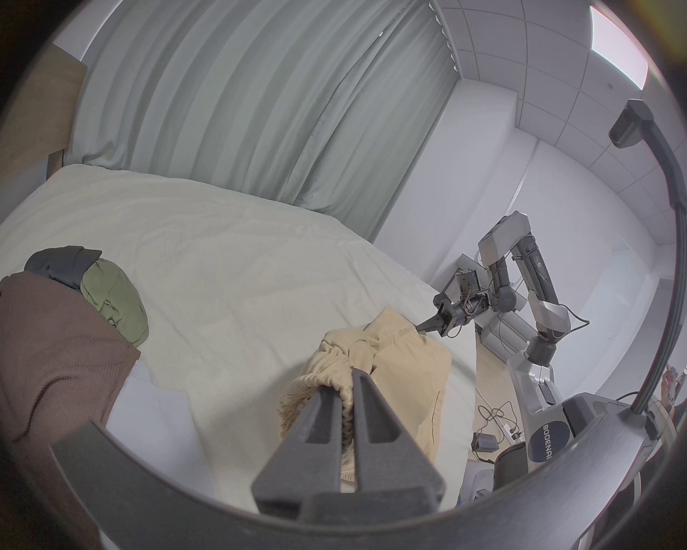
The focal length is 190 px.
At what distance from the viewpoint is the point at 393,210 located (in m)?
2.183

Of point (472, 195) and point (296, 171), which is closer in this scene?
point (296, 171)

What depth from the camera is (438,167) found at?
6.087 ft

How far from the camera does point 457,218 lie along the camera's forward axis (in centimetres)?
196.3

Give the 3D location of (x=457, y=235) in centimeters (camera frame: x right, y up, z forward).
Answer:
(145.4, 51.5, 210.8)

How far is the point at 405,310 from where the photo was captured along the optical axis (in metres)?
0.605

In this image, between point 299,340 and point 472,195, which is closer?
point 299,340

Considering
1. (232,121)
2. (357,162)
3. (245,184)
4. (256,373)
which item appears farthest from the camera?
(357,162)

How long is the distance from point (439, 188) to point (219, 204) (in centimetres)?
217.8

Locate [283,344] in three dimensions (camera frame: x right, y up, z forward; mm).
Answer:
(-95, -110, 279)

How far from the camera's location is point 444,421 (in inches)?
10.47

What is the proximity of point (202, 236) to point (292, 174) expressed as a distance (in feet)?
3.290

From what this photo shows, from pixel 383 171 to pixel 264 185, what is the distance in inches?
47.68

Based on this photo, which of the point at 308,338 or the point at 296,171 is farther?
the point at 296,171

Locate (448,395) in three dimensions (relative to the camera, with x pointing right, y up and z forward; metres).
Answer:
(0.234, -0.266, 0.333)

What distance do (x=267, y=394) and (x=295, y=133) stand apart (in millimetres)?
1399

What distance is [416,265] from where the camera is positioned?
216.7 cm

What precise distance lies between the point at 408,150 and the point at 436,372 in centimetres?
220.7

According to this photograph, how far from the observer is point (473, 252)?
2194 millimetres

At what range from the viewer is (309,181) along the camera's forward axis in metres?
1.362

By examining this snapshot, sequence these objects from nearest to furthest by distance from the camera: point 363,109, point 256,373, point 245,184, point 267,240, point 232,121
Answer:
point 256,373
point 267,240
point 232,121
point 245,184
point 363,109

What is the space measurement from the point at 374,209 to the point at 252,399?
2101 mm

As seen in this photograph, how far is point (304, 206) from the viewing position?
1.424 meters
